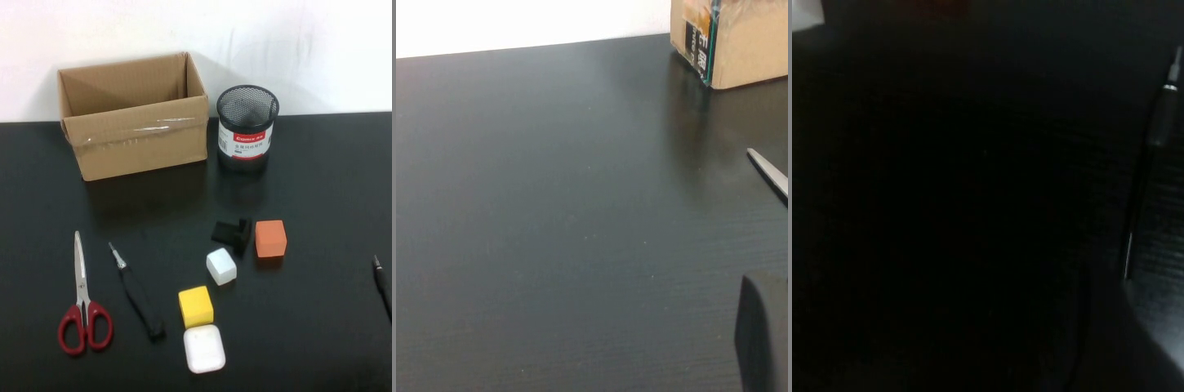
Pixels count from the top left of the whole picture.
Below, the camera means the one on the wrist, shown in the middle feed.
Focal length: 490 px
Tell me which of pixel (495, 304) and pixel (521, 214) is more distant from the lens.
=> pixel (521, 214)
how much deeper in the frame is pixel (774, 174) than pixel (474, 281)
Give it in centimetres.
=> 5.8 centimetres
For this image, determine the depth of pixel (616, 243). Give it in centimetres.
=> 32.1 centimetres
